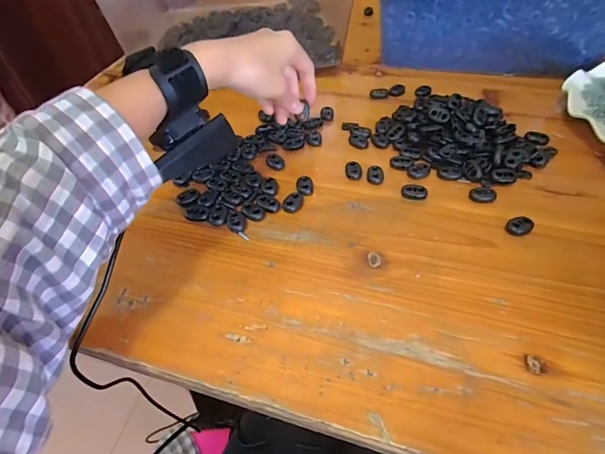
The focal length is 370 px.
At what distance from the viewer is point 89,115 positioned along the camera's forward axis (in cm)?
20.2

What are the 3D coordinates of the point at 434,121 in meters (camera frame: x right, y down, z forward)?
(0.132, -0.105, 0.376)

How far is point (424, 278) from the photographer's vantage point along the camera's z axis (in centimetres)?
27.5

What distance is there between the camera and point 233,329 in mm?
251

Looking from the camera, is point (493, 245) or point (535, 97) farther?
point (535, 97)

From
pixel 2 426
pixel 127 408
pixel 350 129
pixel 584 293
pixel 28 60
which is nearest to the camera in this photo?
pixel 2 426

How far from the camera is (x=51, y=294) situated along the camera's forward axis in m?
0.201

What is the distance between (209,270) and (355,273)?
4.35 inches

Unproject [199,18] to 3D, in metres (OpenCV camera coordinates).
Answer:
(-0.164, -0.330, 0.589)

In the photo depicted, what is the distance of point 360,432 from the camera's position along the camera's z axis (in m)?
0.209

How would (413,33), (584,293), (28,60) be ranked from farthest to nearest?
(28,60) → (413,33) → (584,293)

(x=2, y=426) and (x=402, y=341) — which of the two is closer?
(x=2, y=426)

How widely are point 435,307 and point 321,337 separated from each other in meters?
0.081

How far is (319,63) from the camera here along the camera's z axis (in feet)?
1.529

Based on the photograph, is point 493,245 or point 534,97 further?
point 534,97

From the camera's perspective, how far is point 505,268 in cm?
27.8

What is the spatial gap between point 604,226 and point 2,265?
404mm

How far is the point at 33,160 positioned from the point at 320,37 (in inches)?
16.75

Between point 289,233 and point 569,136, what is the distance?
30.7cm

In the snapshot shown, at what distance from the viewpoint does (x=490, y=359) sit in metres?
0.232

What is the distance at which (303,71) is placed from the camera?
35.1 cm

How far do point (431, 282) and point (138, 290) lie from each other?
215 millimetres

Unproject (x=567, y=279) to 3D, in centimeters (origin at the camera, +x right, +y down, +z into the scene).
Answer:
(18.9, 3.7, 27.0)
